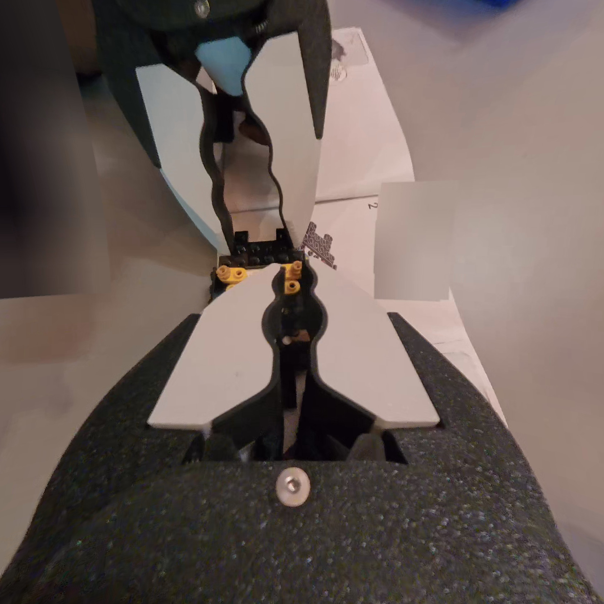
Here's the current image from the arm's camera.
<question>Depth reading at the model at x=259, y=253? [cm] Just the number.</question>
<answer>16.2</answer>
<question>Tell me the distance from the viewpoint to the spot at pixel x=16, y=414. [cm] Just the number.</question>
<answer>14.6</answer>
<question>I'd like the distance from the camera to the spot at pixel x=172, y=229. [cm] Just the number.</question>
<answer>18.1</answer>
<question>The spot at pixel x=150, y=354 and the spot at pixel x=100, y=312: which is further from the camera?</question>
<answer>spot at pixel x=100, y=312</answer>
